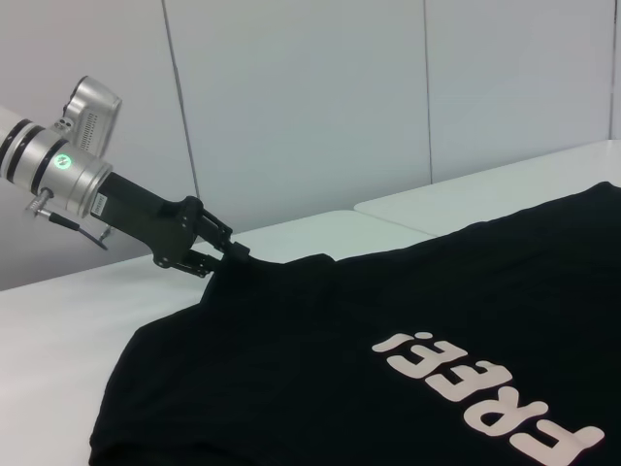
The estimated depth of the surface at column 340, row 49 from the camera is 878 millimetres.
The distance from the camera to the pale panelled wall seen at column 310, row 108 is 885 millimetres.
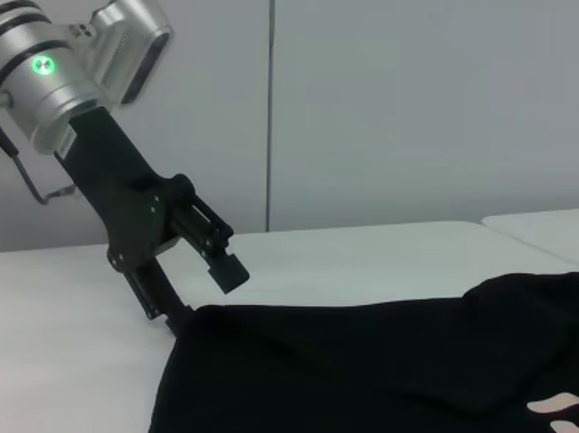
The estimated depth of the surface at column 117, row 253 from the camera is 558 millimetres.
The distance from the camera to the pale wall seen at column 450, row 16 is 912 millimetres.
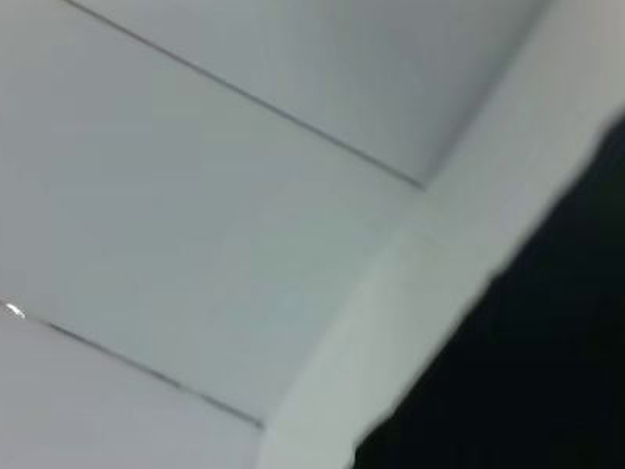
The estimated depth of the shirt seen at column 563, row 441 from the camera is 476 millimetres.
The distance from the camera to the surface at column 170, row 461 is 1092 millimetres.
